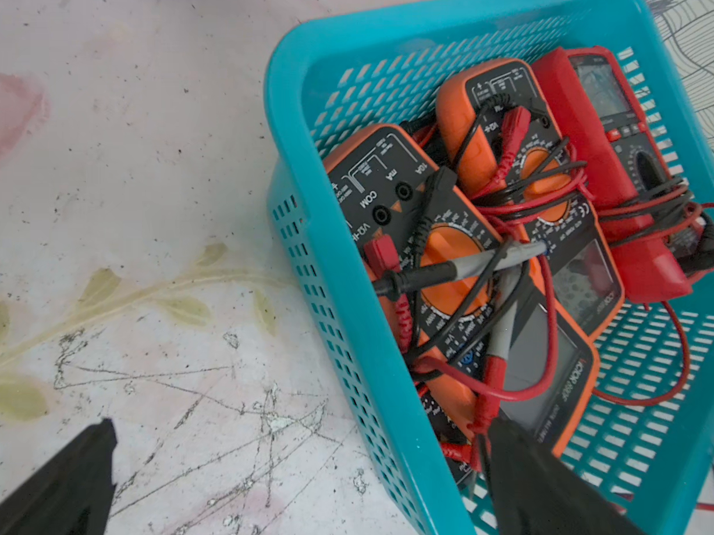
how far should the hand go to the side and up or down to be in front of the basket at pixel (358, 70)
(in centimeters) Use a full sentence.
Relative to where the gripper currently aims, the basket at pixel (358, 70) lies 2.4 centimetres right and 6.7 centimetres up.
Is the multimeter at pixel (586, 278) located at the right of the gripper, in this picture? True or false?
True.
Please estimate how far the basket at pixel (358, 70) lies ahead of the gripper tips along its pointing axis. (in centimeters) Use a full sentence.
Depth-wise, along the approach, the basket at pixel (358, 70) lies in front of the fingers by 11.7 centimetres.
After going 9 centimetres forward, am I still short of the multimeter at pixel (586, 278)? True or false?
True.
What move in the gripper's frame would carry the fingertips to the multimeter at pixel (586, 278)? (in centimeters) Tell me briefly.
Move 18.1 centimetres right, 5.3 centimetres down and 14.4 centimetres forward.
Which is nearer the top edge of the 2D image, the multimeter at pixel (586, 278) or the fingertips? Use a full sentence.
The multimeter at pixel (586, 278) is closer to the top edge than the fingertips.
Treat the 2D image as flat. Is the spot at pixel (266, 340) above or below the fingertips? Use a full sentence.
In the 2D image, the spot at pixel (266, 340) is above the fingertips.
